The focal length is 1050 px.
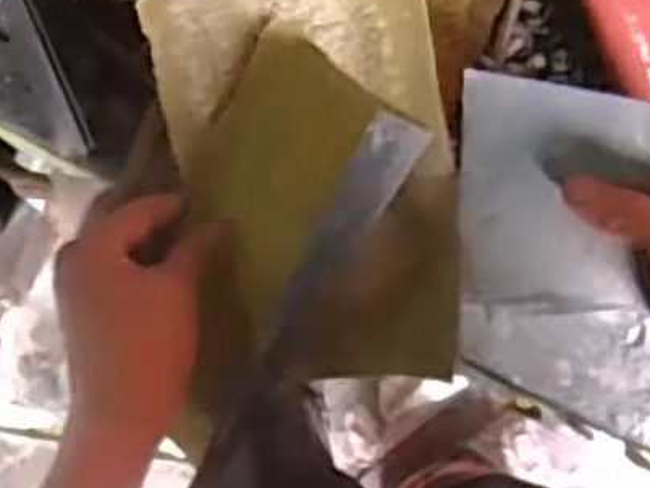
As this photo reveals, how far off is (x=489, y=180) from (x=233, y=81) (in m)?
0.136

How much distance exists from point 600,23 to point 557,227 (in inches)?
4.46

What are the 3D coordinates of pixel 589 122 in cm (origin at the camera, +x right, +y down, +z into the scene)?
(12.3, -5.9, 51.3)

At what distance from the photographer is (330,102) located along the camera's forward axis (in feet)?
1.713

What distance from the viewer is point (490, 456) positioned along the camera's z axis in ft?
4.424

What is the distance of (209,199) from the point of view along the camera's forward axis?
0.541 metres

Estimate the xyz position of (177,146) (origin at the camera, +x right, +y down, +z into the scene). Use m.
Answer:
(-0.076, -0.050, 0.536)

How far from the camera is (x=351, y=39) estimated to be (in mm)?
534

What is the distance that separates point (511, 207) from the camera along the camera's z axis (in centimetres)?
53.8

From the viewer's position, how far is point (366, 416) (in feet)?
4.471

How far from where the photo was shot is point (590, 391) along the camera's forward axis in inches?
23.03

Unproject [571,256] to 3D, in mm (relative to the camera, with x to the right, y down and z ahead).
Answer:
(119, 4, 542)

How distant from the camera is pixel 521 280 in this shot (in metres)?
0.555

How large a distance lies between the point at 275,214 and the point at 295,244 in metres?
0.018

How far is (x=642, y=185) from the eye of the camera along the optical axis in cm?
51.6
